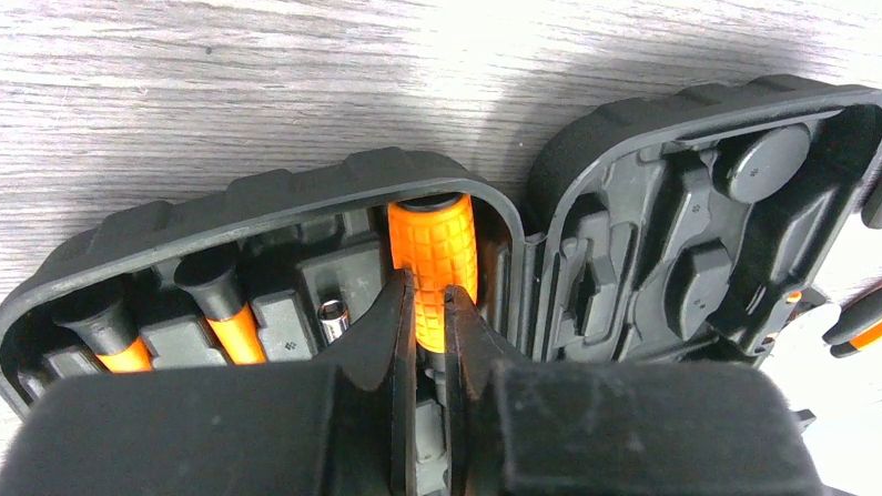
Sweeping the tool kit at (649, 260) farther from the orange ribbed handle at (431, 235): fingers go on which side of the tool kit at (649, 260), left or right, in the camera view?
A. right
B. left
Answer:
B. left
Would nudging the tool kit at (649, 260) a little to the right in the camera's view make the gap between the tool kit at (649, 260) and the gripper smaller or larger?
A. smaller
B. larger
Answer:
B. larger
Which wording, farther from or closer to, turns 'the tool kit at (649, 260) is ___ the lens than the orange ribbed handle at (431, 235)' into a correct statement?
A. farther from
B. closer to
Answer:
A. farther from
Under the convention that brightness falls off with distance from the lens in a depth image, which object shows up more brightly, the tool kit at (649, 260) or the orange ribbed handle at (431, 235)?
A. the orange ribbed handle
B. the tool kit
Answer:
A. the orange ribbed handle
